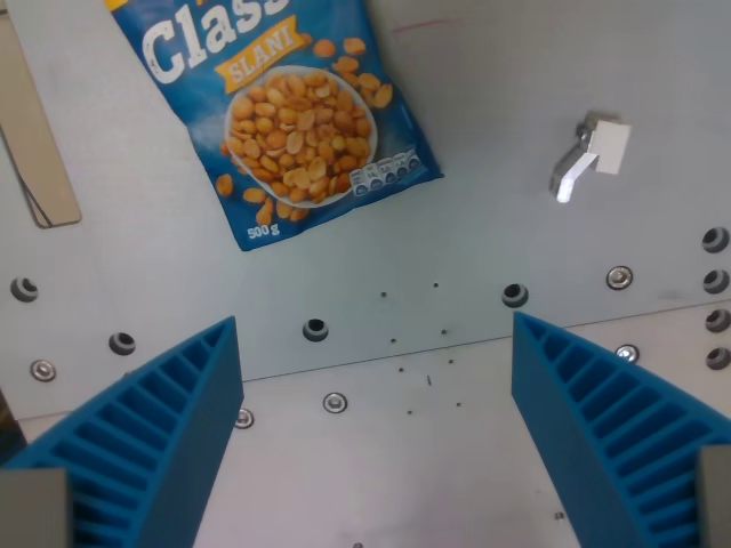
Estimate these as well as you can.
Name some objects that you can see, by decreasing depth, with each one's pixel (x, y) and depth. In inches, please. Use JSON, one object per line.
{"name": "beige flat strip", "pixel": [26, 133], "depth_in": 16.8}
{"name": "white metal bracket", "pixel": [603, 140], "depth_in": 16.2}
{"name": "blue peanut bag", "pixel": [290, 110], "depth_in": 15.3}

